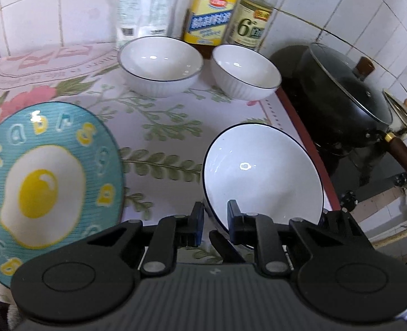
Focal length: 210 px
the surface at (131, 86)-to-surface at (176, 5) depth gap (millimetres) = 50
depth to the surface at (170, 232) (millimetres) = 85
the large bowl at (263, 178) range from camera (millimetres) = 207
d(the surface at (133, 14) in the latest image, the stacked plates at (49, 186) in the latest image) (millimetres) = 300
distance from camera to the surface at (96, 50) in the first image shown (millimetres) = 320
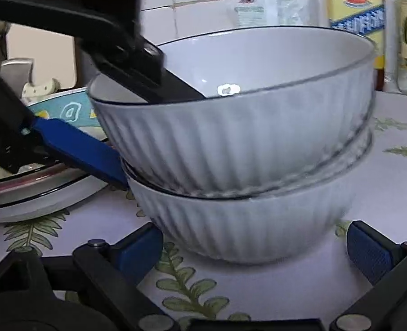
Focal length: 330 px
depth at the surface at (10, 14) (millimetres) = 93
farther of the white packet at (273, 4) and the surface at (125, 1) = white packet at (273, 4)
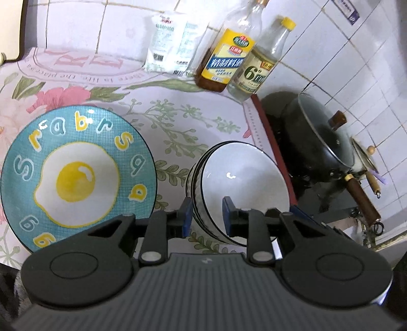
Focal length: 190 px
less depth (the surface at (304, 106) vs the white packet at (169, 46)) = white packet at (169, 46)
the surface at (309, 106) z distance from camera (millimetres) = 433
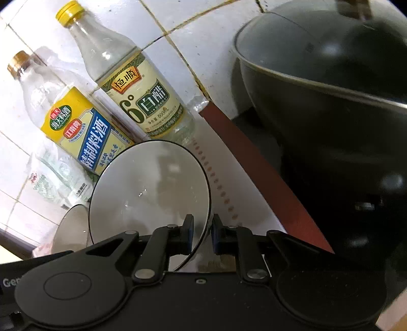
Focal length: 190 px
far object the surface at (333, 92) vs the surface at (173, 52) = surface at (173, 52)
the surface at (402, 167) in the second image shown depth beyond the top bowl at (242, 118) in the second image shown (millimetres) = 132
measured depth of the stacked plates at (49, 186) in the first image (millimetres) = 170
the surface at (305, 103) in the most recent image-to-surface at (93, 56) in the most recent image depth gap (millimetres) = 69
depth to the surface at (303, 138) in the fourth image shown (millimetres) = 114
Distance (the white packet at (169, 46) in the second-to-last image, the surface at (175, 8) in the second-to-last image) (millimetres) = 88
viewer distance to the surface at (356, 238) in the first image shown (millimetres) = 160
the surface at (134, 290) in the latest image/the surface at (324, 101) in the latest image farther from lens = surface at (324, 101) in the latest image
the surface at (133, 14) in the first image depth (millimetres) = 273
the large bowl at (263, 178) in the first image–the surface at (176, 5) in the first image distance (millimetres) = 344
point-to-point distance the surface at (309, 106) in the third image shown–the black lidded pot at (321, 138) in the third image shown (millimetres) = 115
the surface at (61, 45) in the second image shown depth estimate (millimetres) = 596
